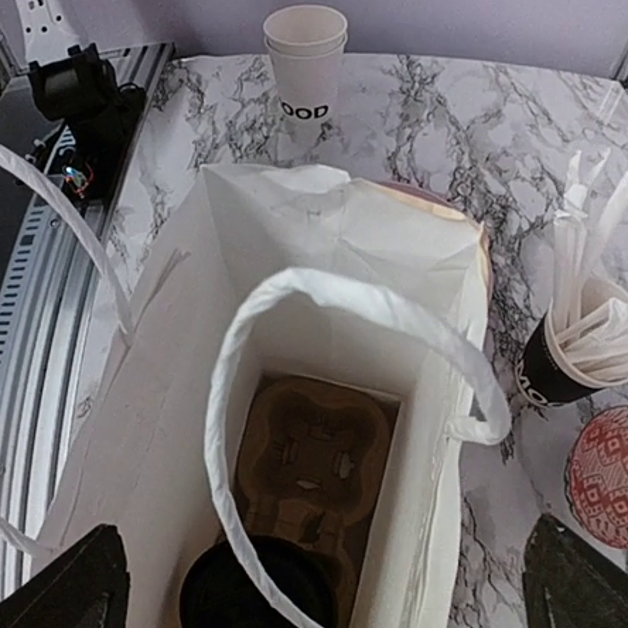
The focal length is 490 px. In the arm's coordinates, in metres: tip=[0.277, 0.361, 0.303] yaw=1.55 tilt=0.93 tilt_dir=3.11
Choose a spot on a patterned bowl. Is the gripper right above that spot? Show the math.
Patterned bowl: at (624, 466)
Spot straight below the gripper: (317, 548)
Offset right in the picture ≈ 0.272 m
Offset up in the picture ≈ 0.044 m
Picture right, in the arm's axes = (cos(yaw), sin(yaw)) = (cos(1.55), sin(1.55)) = (0.021, 1.000)
Picture up, in the arm's axes = (-sin(yaw), cos(yaw)) = (-1.000, 0.021)
Move = offset right · picture right + offset up · picture up = 0.272 · (0.021, 1.000) + 0.044 · (-1.000, 0.021) = (-0.038, 0.273) m
Goal = tip + move = (0.277, 0.361) + (-0.038, 0.273) = (0.239, 0.634) m
Distance to move = √((-0.038)² + 0.273²) = 0.276 m
Lined up (within 0.02 m)? 0.276 ≥ 0.02, so no
